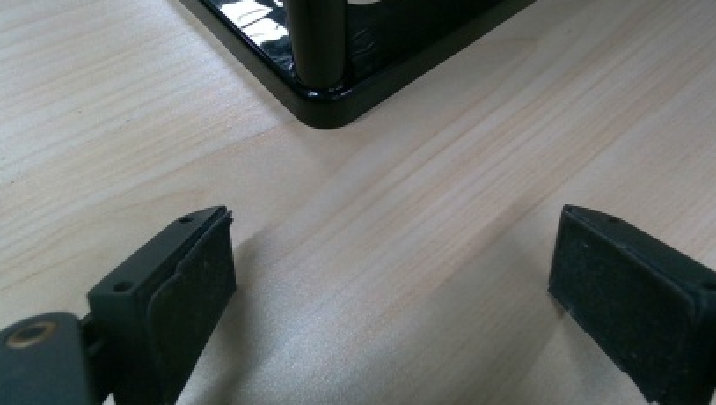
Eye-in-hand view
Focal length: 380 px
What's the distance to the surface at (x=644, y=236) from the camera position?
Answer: Approximately 2.8 in.
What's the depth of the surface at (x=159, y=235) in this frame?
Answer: I'd say 2.9 in.
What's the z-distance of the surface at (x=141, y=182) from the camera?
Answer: It's 4.5 in away.
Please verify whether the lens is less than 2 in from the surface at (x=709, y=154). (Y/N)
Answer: N.
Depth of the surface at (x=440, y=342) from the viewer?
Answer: Somewhere near 3.7 in.
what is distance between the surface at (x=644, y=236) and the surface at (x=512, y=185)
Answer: About 1.7 in, straight-line.
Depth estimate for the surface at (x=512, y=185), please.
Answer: Roughly 4.5 in from the viewpoint.
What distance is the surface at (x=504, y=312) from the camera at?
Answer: Somewhere near 3.9 in.
